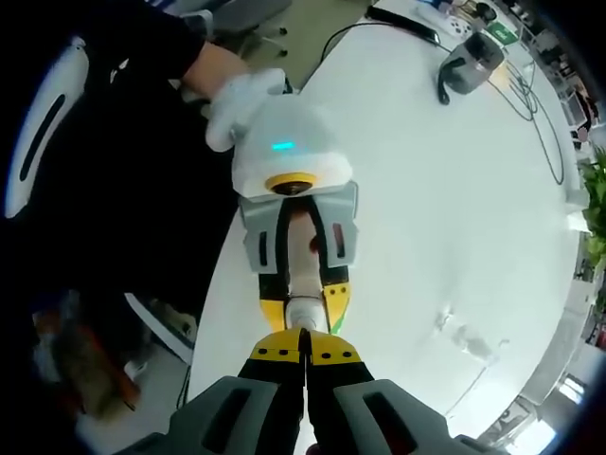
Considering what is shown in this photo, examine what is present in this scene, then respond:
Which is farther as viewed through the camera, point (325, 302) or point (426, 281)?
point (426, 281)

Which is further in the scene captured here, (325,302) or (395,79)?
(395,79)

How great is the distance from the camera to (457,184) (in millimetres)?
227

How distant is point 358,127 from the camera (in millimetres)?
222

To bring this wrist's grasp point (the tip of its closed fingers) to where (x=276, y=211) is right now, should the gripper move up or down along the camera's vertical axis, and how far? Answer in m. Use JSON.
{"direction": "up", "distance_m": 0.072}

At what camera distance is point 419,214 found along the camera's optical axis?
8.96 inches

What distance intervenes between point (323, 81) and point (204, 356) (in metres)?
0.439

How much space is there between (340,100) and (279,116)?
19.0 cm

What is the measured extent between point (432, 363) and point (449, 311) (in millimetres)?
99

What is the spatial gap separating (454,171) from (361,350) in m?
0.283

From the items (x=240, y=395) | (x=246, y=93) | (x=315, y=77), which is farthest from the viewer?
(x=315, y=77)

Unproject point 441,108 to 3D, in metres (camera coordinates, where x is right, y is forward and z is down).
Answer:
(0.205, 0.221, -0.197)

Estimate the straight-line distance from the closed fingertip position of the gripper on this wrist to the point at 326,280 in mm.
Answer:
31

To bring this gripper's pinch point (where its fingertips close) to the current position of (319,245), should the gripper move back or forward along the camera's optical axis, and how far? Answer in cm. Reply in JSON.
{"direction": "forward", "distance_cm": 2.5}

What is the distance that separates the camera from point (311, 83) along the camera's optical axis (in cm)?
21.9

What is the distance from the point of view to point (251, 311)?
0.231 meters

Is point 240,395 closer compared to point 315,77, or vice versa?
point 240,395

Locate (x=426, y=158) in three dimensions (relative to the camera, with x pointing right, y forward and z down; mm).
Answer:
(154, 225, -101)

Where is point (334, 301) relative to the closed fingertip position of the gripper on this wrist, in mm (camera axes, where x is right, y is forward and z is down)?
(7, 22, -2)

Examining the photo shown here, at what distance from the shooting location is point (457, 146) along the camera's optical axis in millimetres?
224

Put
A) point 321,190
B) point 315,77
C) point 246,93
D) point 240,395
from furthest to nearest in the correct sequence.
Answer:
point 315,77 → point 321,190 → point 246,93 → point 240,395

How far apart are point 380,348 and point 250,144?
27.9 cm

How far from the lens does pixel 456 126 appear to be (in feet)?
0.731

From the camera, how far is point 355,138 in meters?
0.223

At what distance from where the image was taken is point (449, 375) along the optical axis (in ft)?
0.790

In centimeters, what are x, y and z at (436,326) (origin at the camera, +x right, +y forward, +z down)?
(18.5, 23.5, 13.8)

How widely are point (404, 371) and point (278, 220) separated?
296 mm
